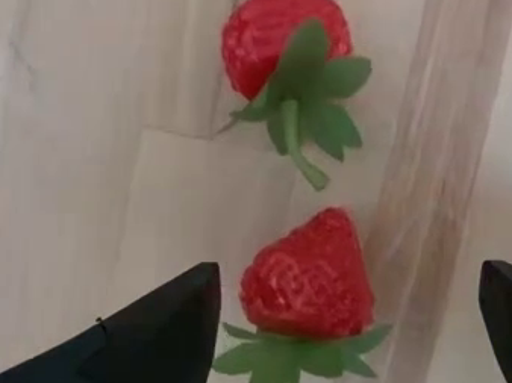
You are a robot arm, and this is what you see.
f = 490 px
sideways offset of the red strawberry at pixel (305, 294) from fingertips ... Left: 0.4 in.
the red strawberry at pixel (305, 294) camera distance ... 4.2 in.
